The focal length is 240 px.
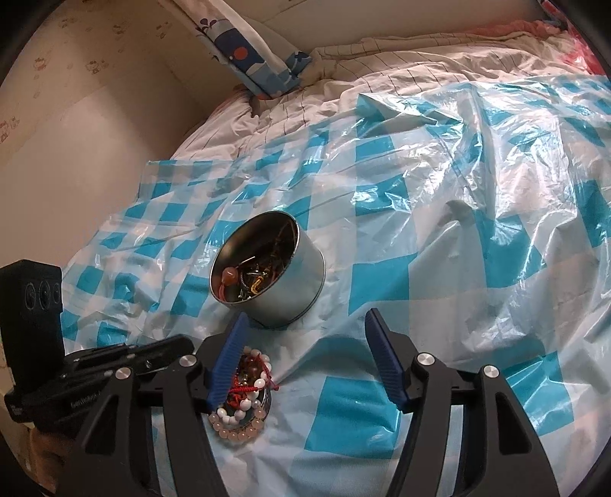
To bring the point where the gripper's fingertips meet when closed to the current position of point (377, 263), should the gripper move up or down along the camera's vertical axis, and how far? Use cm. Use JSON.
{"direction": "up", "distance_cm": 3.1}

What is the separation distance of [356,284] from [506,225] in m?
0.13

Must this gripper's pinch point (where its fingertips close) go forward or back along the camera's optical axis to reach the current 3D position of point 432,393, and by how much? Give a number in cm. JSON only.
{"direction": "back", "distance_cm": 7.3}

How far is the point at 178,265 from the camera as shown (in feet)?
1.11

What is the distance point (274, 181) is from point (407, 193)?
242 mm

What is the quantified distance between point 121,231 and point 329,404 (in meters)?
0.53

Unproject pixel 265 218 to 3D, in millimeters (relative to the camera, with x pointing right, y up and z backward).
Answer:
(-41, 37, -228)

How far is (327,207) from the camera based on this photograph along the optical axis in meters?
0.26

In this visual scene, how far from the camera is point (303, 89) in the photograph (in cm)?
72.8

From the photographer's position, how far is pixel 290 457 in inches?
4.19

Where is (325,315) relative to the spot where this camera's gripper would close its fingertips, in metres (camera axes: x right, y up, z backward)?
(0.013, -0.009, -0.051)

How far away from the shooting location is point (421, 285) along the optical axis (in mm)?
137

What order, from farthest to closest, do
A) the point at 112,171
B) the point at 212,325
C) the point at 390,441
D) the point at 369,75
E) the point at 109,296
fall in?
the point at 112,171 → the point at 369,75 → the point at 109,296 → the point at 212,325 → the point at 390,441

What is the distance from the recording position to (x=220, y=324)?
22.6cm

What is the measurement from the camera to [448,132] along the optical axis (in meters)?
0.23

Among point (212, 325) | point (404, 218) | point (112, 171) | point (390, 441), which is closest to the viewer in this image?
point (390, 441)

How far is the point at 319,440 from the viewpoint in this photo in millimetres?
113

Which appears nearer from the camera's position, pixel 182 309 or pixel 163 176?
pixel 182 309

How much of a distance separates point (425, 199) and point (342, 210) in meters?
0.09

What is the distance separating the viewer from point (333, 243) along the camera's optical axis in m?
0.22

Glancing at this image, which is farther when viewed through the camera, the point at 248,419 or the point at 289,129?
the point at 289,129

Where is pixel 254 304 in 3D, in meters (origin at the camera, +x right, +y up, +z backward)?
(-0.039, -0.036, -0.172)

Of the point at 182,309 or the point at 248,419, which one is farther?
the point at 182,309

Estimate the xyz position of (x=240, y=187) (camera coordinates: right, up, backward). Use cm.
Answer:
(-12.9, 13.3, -43.0)

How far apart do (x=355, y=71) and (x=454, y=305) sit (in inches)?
33.12

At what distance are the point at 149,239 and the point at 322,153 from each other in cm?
38.1

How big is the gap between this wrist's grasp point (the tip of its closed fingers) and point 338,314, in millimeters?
49
